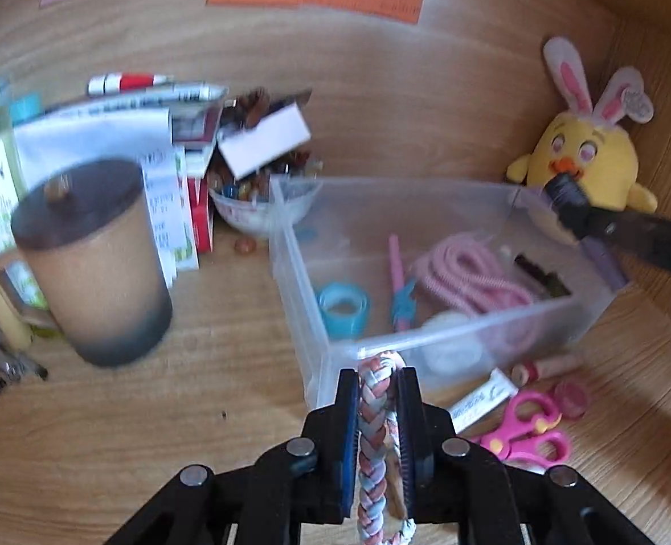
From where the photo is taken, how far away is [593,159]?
1.007ft

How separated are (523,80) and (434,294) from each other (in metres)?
0.32

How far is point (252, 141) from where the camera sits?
10.42 inches

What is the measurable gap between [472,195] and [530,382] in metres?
0.18

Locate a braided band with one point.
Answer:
[375,437]

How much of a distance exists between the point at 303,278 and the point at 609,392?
269mm

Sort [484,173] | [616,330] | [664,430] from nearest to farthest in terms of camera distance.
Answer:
[664,430], [616,330], [484,173]

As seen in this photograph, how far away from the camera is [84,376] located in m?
0.19

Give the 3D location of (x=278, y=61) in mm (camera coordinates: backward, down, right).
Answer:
(-291, -202, -61)

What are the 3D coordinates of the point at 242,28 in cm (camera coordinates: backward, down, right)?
(-25.8, -22.5, -9.3)

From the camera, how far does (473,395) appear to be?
0.20m

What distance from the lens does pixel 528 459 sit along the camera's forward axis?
16.8cm

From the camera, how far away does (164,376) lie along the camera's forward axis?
0.20 meters

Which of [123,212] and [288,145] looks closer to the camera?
[123,212]

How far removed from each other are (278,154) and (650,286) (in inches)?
19.16

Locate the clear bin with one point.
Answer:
[301,277]

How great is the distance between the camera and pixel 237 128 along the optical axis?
0.863 feet

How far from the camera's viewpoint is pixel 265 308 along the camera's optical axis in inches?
10.25

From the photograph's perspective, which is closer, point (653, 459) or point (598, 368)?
point (653, 459)

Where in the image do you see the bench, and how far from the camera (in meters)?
(152,437), 0.171 meters
